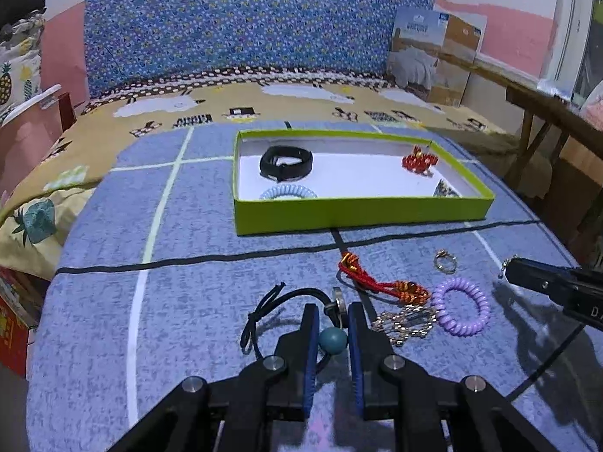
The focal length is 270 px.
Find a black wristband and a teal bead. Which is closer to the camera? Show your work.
Black wristband: pixel (283, 171), depth ≈ 26.2 cm
Teal bead: pixel (331, 340), depth ≈ 11.0 cm
Depths: 11.0 < 26.2
Closer to the camera: teal bead
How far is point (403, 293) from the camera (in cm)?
17.9
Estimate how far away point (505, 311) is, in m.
0.186
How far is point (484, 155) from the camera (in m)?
0.706
